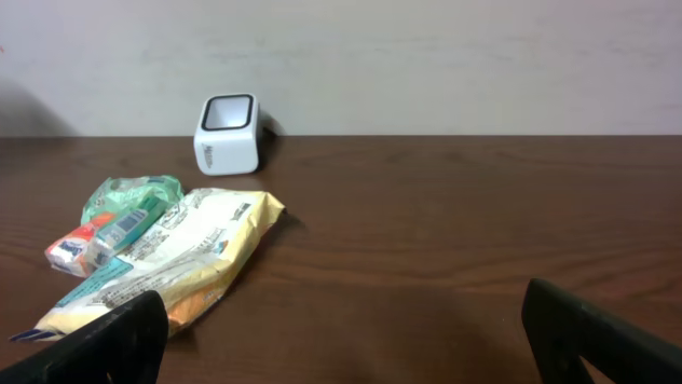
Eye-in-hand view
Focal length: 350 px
1. Now find how far point <450, 228> is from point <286, 306>.
(A) 41.7 centimetres (B) 19.4 centimetres (C) 28.5 centimetres
B
2. How far from the camera would you say point <153, 93> is?
(A) 61.3 centimetres (B) 133.2 centimetres
A
3. What's the z-distance of point <564, 163> from the camera?
(A) 49.0 centimetres (B) 10.7 centimetres (C) 22.9 centimetres
A
4. How far is point <450, 228> beyond point <284, 313> as seen from the camera?
(A) 8.5 centimetres (B) 17.0 centimetres (C) 2.2 centimetres (D) 4.3 centimetres
A
5. Camera-to-point <286, 306> range?
(A) 51.6 centimetres (B) 30.3 centimetres
B
6. For this image, determine the depth of point <31, 303>.
(A) 67.3 centimetres (B) 32.1 centimetres (C) 15.3 centimetres
B
